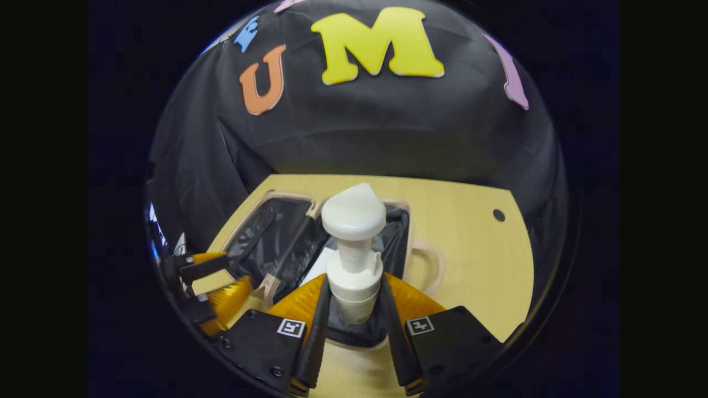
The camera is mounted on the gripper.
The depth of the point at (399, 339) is 62 millimeters.
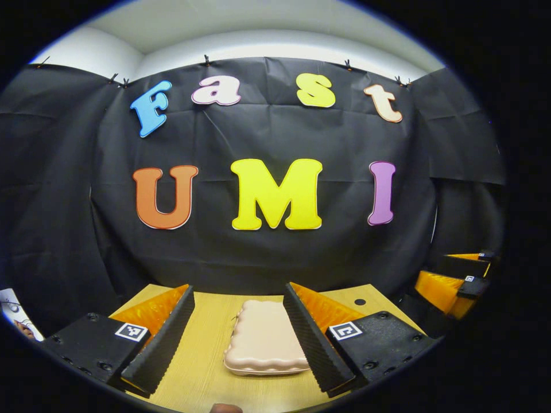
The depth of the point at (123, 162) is 562 millimeters.
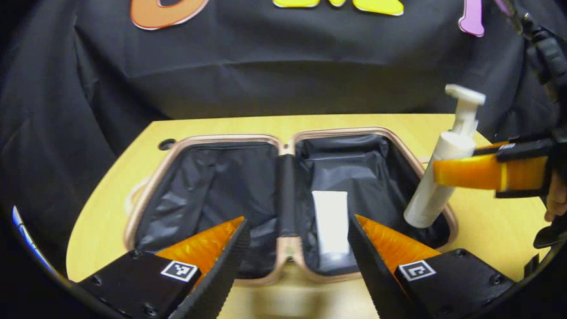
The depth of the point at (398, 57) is 404 millimeters.
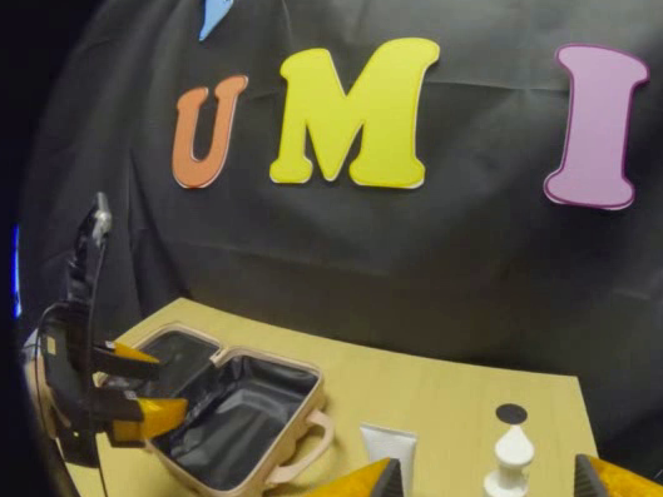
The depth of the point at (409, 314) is 806 millimeters.
